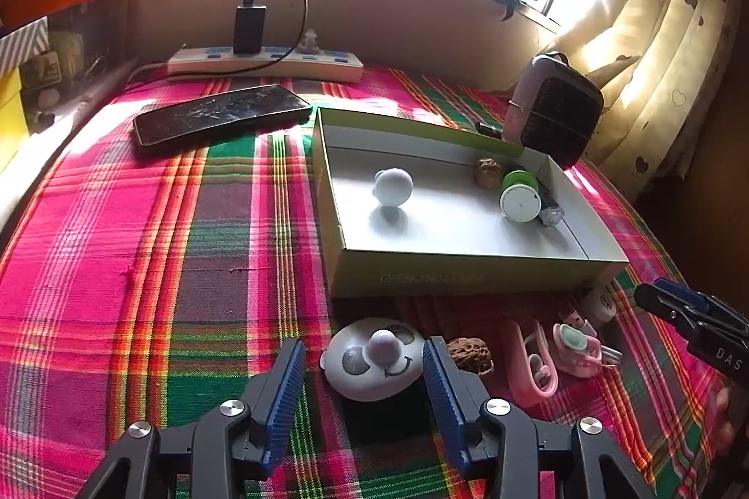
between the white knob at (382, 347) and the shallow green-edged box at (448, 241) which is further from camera the shallow green-edged box
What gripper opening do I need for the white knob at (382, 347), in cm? 1.4 cm
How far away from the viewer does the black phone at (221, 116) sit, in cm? 23.5 cm
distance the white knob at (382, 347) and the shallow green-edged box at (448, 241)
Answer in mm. 109 mm
